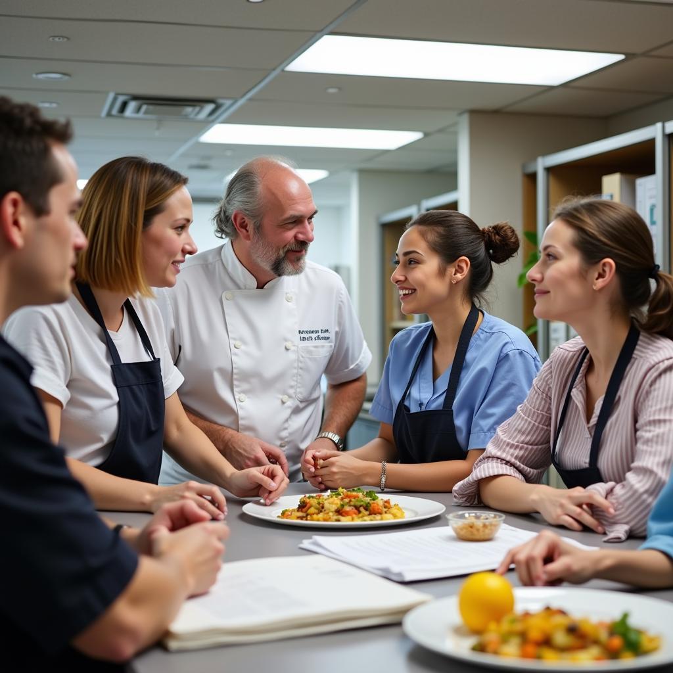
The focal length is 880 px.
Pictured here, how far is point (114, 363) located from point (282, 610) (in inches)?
37.5

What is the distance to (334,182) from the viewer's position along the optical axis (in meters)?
7.88

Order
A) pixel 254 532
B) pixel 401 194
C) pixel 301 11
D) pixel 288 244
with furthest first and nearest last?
pixel 401 194
pixel 301 11
pixel 288 244
pixel 254 532

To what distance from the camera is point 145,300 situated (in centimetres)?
216

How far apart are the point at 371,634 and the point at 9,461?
49 cm

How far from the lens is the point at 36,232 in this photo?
1111 mm

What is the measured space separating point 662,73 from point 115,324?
3228 mm

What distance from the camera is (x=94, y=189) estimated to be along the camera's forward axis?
6.63ft

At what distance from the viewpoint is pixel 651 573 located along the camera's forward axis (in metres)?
1.28

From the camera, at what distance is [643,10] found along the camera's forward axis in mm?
3254

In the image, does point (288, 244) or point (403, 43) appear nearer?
point (288, 244)

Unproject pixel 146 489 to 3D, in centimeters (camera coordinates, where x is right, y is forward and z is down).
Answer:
(-40, 186, 32)

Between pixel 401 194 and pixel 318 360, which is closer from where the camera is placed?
pixel 318 360

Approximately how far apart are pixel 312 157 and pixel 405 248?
4.15 metres

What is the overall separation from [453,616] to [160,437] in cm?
111

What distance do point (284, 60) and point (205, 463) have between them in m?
2.33

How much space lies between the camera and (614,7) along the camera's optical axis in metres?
3.23

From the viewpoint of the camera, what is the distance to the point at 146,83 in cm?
431

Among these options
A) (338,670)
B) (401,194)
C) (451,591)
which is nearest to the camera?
(338,670)

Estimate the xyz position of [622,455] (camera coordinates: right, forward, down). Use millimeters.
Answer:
(565, 1741, 235)

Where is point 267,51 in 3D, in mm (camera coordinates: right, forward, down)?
(-294, 3764, -1219)

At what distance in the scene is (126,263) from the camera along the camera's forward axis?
1.97m
